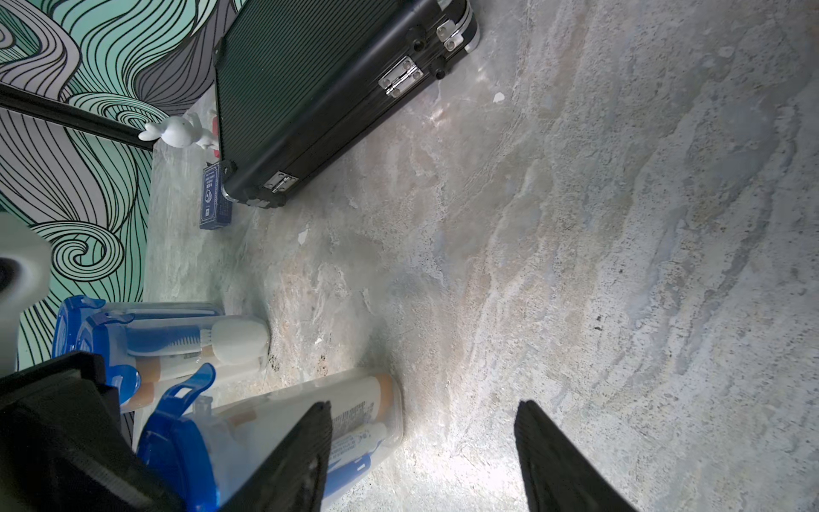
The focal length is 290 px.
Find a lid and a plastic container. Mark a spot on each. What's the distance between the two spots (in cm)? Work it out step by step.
Lid: at (172, 450), depth ≈ 12.7 cm
Plastic container: at (206, 449), depth ≈ 12.9 cm
Offset in the image plane ≈ 1.4 cm
Depth offset = 12.9 − 12.7 = 0.2 cm
Distance = √(offset in the image plane² + depth offset²) = √(1.4² + 0.2²) = 1.4 cm
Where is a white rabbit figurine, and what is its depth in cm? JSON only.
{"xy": [180, 132], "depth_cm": 38.8}
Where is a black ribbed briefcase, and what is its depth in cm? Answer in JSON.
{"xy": [320, 66], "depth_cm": 24.7}
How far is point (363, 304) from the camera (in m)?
0.28
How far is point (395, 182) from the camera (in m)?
0.27
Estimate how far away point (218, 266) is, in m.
0.44
